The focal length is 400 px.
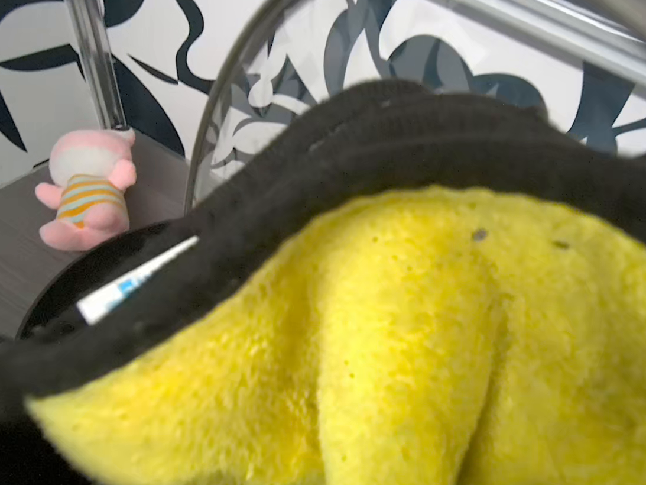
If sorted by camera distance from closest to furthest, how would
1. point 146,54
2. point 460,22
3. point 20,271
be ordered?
point 460,22, point 20,271, point 146,54

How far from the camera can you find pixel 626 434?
0.198ft

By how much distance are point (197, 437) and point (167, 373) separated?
0.012 m

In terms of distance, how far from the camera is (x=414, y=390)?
0.063 m

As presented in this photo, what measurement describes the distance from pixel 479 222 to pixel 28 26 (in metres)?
0.782

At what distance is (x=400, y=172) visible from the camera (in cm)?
6.5

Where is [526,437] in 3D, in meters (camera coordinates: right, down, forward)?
(0.038, 0.034, 0.068)

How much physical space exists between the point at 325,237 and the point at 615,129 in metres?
0.462

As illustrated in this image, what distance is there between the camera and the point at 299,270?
0.072m

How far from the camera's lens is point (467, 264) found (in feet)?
0.212

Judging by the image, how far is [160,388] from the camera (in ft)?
0.234

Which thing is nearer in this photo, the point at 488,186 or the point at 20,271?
the point at 488,186

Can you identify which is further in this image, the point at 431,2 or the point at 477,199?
the point at 431,2

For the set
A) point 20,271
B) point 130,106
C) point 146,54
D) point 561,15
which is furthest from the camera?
point 130,106

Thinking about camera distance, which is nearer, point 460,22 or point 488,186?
point 488,186

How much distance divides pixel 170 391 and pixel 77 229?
0.579 metres

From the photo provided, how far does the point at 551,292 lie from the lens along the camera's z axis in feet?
0.205

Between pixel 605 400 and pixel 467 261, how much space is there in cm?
3.4

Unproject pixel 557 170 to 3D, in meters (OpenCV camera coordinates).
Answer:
(0.036, -0.010, 0.056)

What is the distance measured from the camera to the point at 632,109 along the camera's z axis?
36.8 cm

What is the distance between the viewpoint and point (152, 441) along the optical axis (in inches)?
2.85

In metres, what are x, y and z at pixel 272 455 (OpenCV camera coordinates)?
(-0.009, 0.038, 0.078)

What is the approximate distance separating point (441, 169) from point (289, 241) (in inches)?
1.10
